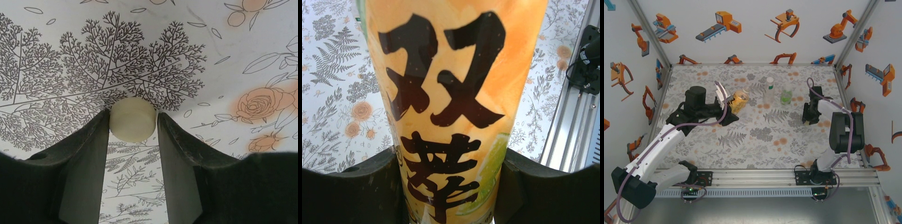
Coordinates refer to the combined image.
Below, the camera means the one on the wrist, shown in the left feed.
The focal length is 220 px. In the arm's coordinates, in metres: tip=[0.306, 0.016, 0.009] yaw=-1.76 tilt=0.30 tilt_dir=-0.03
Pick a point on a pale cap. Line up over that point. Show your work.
Pale cap: at (133, 121)
Going straight down, the gripper lands at: (132, 115)
Error right in the picture ≈ 0.000 m
Error up in the picture ≈ 0.004 m
Picture right, in the arm's axes = (cos(yaw), sin(yaw)) = (cos(-1.76), sin(-1.76)) = (-0.188, -0.982)
Picture up, in the arm's axes = (-sin(yaw), cos(yaw)) = (0.982, -0.188)
Move = error right · picture right + error up · picture up = 0.000 · (-0.188, -0.982) + 0.004 · (0.982, -0.188) = (0.004, -0.001) m
New position = tip + move = (0.306, 0.016) + (0.004, -0.001) = (0.310, 0.015) m
Distance to move = √(0.004² + (-0.001)²) = 0.004 m
Already lined up (within 0.02 m)? 0.004 < 0.02, so yes
